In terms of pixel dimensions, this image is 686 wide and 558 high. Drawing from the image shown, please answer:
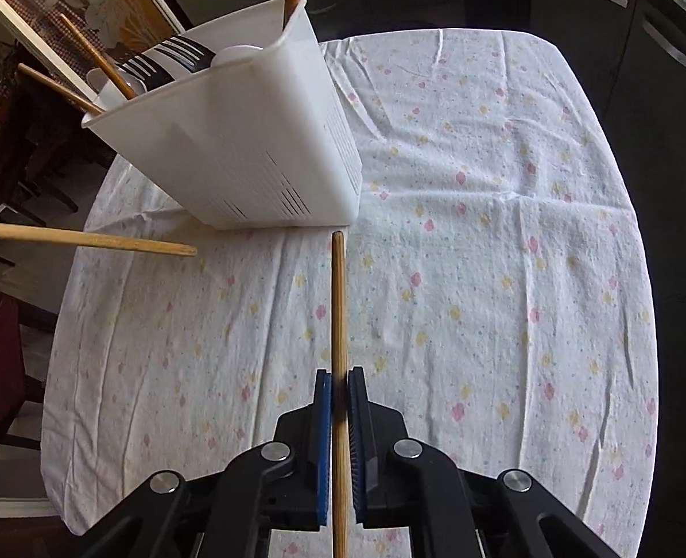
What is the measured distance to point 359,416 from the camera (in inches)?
3.68

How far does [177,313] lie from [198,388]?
0.07m

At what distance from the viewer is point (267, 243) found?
0.915 feet

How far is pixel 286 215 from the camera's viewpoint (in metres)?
0.26

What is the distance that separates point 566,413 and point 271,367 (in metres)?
0.20

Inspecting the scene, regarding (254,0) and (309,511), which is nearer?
(309,511)

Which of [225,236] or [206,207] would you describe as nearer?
[206,207]

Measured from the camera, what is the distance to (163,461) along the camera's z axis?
23.4 cm

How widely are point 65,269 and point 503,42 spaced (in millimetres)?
2130

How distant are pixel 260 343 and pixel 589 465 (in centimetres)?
24.4

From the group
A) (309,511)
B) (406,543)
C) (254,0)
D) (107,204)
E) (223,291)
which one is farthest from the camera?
(254,0)

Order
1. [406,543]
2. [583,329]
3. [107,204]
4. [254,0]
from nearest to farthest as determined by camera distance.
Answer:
[406,543] < [583,329] < [107,204] < [254,0]

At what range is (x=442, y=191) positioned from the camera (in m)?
0.25

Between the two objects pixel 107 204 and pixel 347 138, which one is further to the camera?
pixel 107 204

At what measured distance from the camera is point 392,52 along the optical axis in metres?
0.34

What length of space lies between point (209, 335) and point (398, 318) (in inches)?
5.81

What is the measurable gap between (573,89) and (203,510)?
1.341 ft

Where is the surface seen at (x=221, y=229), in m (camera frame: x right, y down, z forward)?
(-0.105, -0.044, 0.293)

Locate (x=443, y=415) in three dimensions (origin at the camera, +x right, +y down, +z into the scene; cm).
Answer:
(6.2, 8.3, 19.9)

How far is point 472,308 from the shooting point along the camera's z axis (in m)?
0.22

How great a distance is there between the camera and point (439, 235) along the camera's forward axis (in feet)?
0.80

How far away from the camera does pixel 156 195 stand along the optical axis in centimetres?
34.7

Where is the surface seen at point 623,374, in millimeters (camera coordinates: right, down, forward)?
(185, 60, 172)
